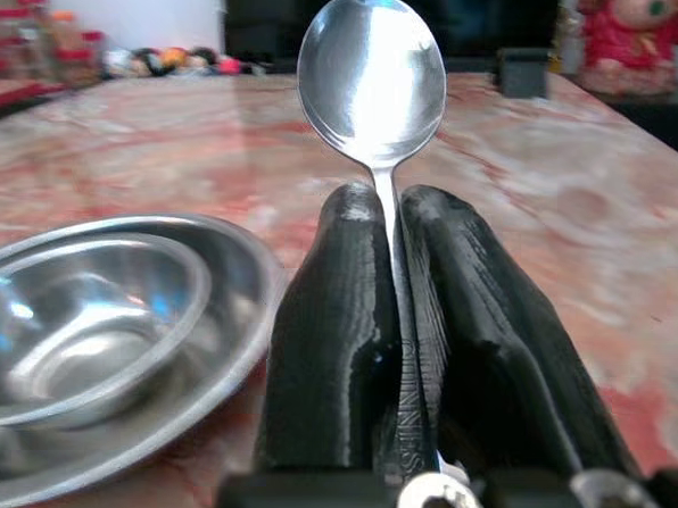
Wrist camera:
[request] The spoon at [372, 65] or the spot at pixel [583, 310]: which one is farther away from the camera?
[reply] spot at pixel [583, 310]
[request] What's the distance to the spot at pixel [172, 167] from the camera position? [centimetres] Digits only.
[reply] 48.6
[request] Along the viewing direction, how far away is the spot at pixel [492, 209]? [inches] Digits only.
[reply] 14.6
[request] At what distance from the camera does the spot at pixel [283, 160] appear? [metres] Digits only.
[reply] 0.496
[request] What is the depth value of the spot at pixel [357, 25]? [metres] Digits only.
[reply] 0.121
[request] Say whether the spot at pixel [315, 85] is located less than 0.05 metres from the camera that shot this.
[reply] nope
